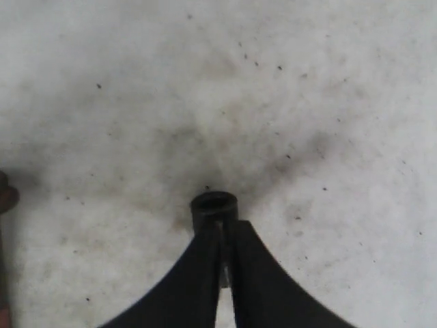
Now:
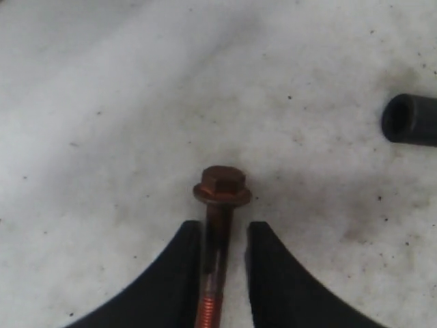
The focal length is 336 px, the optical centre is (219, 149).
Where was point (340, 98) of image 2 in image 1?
[159, 88]
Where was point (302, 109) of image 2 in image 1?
[115, 100]
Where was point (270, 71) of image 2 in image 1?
[70, 55]
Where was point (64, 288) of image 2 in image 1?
out of view
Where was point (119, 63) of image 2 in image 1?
out of view
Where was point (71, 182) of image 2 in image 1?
out of view
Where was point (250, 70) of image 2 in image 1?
[44, 53]
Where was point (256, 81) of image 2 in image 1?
[54, 67]
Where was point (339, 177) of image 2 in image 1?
[164, 171]
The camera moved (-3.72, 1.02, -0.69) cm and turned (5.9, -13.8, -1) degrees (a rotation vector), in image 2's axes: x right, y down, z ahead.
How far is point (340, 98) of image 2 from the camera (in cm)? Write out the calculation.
In image 1: (159, 88)
Lens distortion: small
With the camera's turn undone = (159, 88) rotated by (-5.9, 13.8, 1) degrees = (242, 124)
Shift in x = 242 - 340 = -98 px
Pixels from centre = 242 - 219 = 23 px
Depth = (focal length × move right - pixels from centre × move ahead) / shift = (336 × (-3.72) - 23 × (-0.69)) / (-98) = (-1249.92 - (-15.87)) / (-98) = -1234.05 / (-98) = 12.6 cm
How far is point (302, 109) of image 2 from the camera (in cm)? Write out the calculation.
In image 1: (115, 100)
Lens distortion: small
With the camera's turn undone = (115, 100) rotated by (-5.9, 13.8, 1) degrees = (200, 135)
Shift in x = 200 - 302 = -102 px
Pixels from centre = 200 - 219 = -19 px
Depth = (focal length × move right - pixels from centre × move ahead) / shift = (336 × (-3.72) - (-19) × (-0.69)) / (-102) = (-1249.92 - 13.11) / (-102) = -1263.03 / (-102) = 12.4 cm
